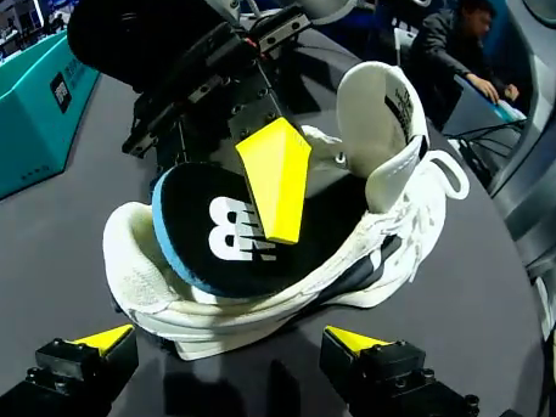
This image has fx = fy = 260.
> What is the direct line distance between the point at (353,152) and the point at (54,294), in mm? Just the number.
271
> Work out how far the point at (54,294) is from the camera's viewpoint. Report lengths in mm. Just the number.
161
> what is distance of the point at (338,282) to the camera
Report lengths in mm. Just the number.
138
